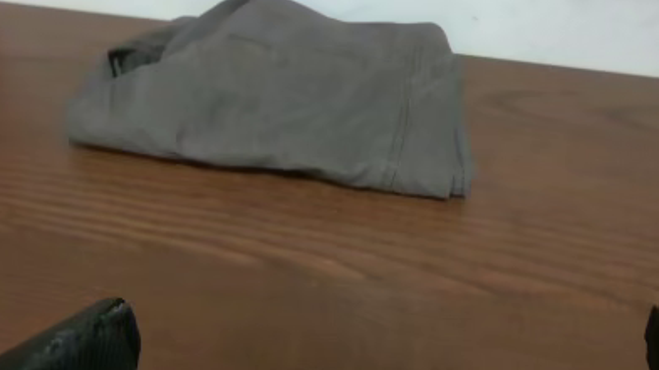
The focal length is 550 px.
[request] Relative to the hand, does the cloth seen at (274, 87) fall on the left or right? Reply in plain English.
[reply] I'm going with left.
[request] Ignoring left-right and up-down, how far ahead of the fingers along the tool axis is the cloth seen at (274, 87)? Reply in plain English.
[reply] Approx. 35.0 cm.
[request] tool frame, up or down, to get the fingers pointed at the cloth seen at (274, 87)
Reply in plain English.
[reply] Move down.
